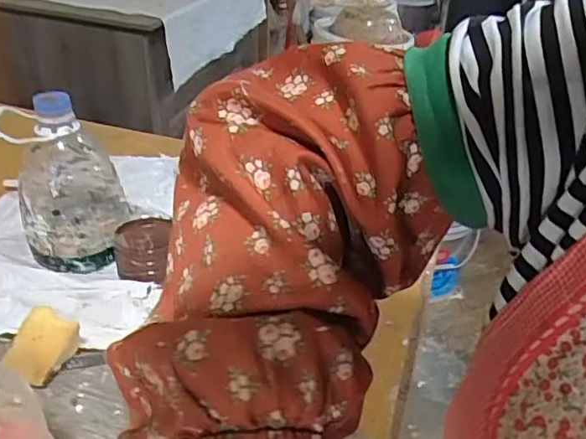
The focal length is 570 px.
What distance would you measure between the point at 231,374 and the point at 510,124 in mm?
137

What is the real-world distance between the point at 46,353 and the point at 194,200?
283 mm

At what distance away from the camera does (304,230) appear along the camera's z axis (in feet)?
0.734

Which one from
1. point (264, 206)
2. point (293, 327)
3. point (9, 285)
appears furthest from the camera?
point (9, 285)

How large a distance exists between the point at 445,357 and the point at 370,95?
1.659ft

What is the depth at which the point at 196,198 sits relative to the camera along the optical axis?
25.4 cm

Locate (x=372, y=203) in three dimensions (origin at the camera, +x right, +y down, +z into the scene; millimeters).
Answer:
(31, -6, 222)

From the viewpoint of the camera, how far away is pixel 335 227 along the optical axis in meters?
0.236

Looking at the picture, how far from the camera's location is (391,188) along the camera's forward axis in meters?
0.214

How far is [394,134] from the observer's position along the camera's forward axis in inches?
8.56

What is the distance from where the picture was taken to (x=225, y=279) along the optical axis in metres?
0.210

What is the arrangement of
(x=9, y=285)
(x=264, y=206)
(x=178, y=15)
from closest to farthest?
(x=264, y=206)
(x=9, y=285)
(x=178, y=15)

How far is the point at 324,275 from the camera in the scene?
205mm

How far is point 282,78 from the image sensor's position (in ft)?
0.859

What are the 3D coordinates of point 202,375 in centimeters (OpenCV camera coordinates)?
(-2.9, 4.9, 18.3)

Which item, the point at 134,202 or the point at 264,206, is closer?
the point at 264,206

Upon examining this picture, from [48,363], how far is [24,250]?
0.197 meters

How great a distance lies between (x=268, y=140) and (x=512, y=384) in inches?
5.44

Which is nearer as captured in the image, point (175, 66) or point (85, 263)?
point (85, 263)

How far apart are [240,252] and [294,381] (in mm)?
53

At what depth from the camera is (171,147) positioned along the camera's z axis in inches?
33.39

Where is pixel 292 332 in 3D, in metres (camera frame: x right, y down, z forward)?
(0.000, 0.037, 0.188)
